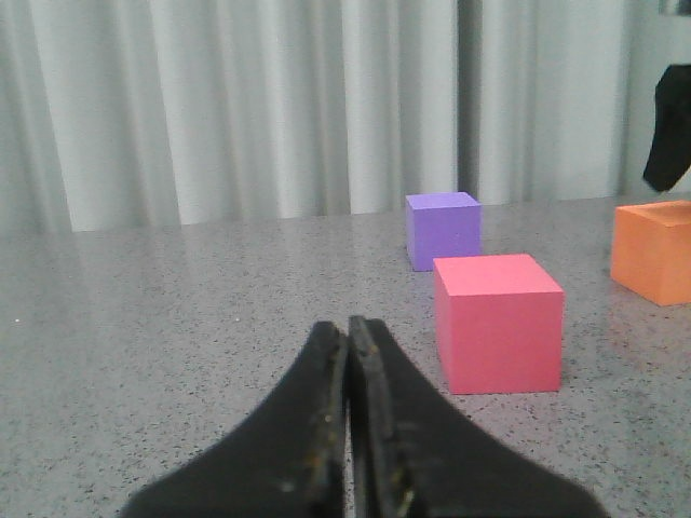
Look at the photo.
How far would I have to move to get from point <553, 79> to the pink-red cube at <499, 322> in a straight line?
0.516 meters

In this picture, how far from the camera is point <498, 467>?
0.065 meters

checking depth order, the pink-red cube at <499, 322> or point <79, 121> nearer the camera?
The pink-red cube at <499, 322>

